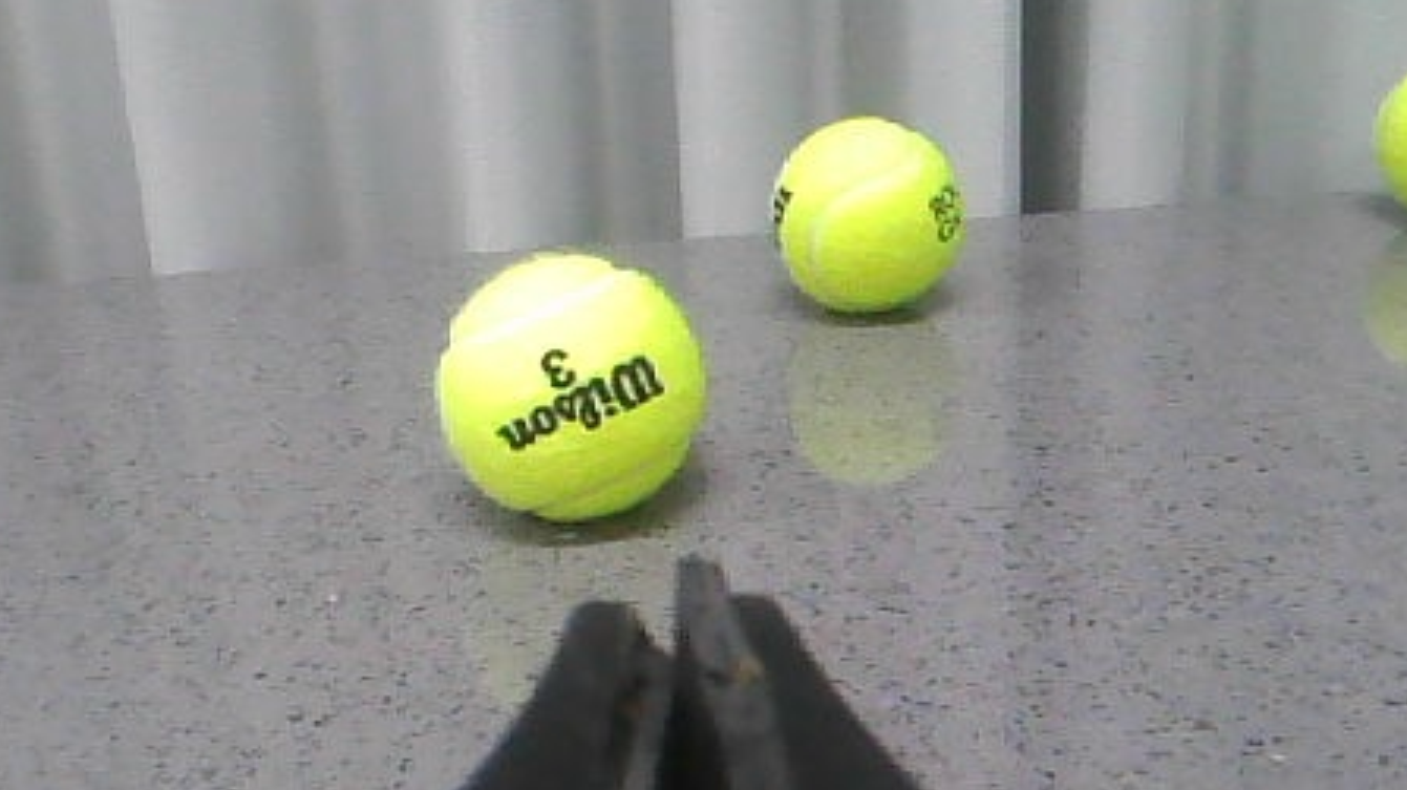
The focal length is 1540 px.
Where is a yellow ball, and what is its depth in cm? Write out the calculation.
Location: (571, 385)
Endpoints: (439, 387), (706, 387)
Apparent size = 706 - 439 = 267 px
Actual size ~ 6.7 cm
Depth = focal length * actual size / apparent size = 1540 * 6.7 / 267 = 38.6 cm
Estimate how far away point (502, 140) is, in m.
0.657
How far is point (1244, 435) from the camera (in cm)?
42.5
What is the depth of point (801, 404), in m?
0.472
